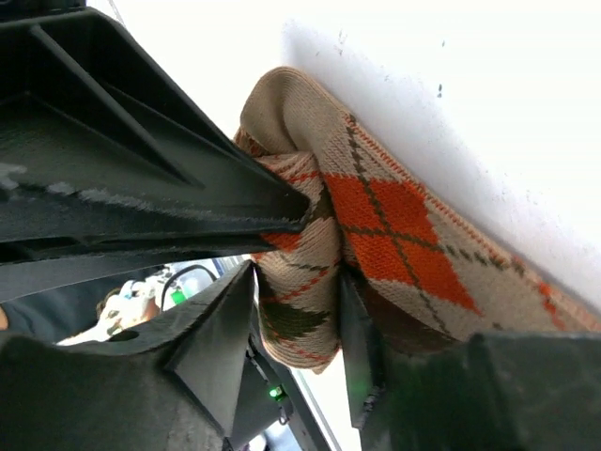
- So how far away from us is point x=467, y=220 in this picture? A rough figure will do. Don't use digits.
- Nine centimetres
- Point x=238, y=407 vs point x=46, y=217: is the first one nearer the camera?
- No
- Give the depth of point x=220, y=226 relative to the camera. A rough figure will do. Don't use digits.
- Ten centimetres
